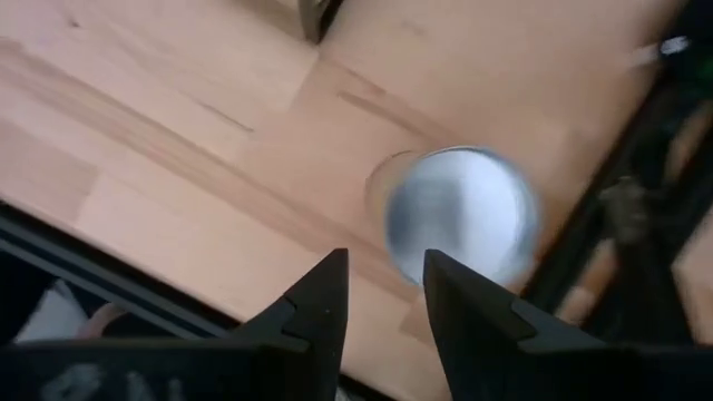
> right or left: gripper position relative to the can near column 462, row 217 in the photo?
left
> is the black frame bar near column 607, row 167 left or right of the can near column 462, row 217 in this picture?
right
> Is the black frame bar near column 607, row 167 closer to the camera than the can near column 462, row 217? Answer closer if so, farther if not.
farther
